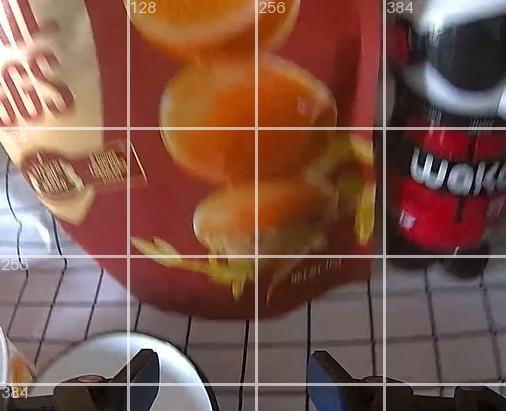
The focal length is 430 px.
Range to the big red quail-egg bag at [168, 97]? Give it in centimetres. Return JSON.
{"answer_cm": 19.7}
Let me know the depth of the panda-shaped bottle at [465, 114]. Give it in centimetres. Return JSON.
{"answer_cm": 20.1}
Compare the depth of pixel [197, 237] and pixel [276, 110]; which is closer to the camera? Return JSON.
{"answer": "pixel [276, 110]"}
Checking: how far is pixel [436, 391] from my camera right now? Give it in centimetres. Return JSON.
{"answer_cm": 25.7}
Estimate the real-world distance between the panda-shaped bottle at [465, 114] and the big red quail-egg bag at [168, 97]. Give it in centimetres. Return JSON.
{"answer_cm": 14.8}
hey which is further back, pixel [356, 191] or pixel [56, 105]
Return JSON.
{"answer": "pixel [356, 191]"}
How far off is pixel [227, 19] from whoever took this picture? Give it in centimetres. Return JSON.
{"answer_cm": 17.4}
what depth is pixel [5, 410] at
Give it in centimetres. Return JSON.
{"answer_cm": 6.7}
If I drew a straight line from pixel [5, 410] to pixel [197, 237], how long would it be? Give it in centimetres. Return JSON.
{"answer_cm": 19.0}
